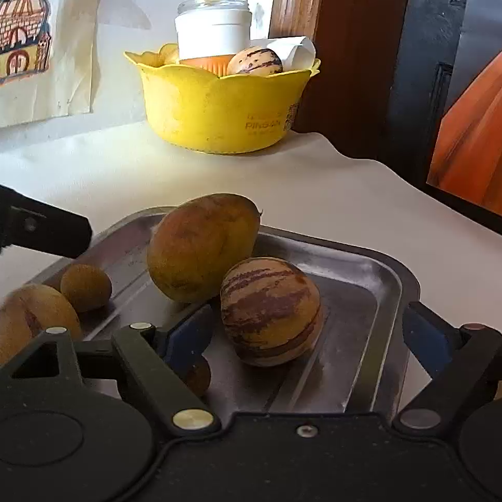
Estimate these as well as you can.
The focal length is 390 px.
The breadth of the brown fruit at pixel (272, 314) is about 4 cm.
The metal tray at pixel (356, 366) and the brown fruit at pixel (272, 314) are 5 cm apart.
